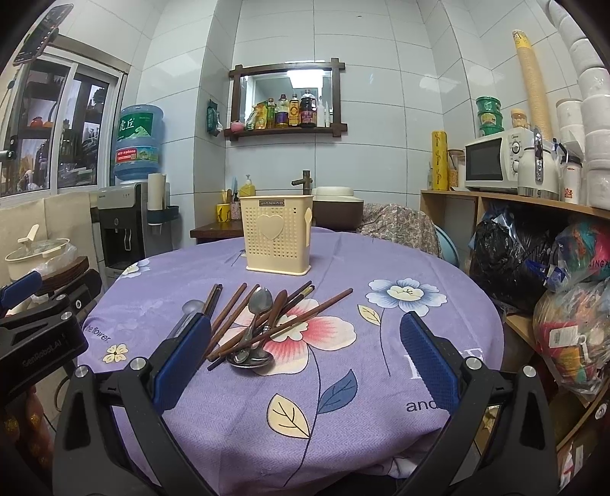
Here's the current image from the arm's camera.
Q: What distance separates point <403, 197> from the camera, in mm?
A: around 1388 millimetres
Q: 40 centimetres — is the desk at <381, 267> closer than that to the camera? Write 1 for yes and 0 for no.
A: 0
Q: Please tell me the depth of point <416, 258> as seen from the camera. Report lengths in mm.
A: around 547 millimetres
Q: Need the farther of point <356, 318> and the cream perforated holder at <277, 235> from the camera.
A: the cream perforated holder at <277, 235>
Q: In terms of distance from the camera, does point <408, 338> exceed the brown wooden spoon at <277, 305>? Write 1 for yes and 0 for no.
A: 0
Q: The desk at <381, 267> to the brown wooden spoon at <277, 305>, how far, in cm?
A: around 27.9 centimetres
